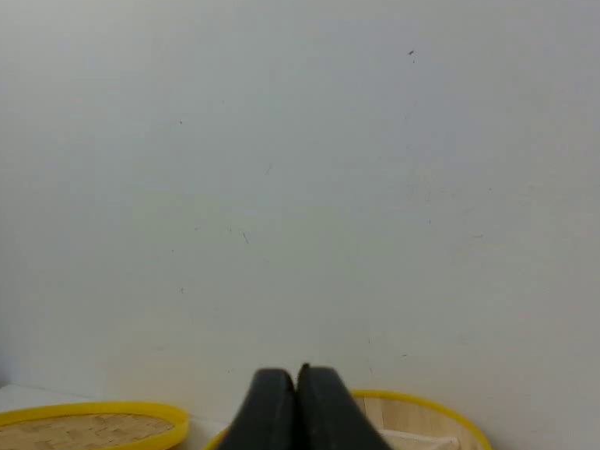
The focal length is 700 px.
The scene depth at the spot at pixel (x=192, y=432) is 0.822 metres.
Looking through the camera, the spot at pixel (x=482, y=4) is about 0.561 metres away.
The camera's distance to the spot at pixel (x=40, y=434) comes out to 0.798 metres.
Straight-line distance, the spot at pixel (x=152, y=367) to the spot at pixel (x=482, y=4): 0.563 metres.
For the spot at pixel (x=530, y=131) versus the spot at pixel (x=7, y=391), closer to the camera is the spot at pixel (x=530, y=131).
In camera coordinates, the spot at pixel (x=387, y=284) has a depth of 0.670 metres.
